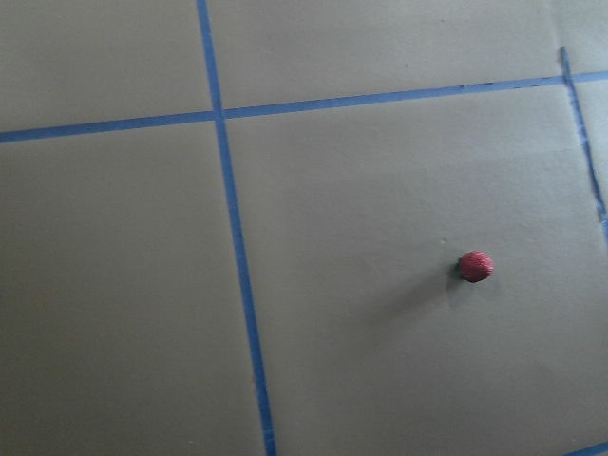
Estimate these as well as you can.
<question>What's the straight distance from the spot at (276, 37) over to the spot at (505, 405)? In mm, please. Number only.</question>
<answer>436</answer>
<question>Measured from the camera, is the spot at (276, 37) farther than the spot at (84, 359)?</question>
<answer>yes</answer>
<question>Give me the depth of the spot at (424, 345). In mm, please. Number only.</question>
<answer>432</answer>
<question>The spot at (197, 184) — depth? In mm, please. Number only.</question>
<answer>418</answer>
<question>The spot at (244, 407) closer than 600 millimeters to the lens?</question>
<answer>yes</answer>
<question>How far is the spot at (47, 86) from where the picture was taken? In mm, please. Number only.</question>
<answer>407</answer>
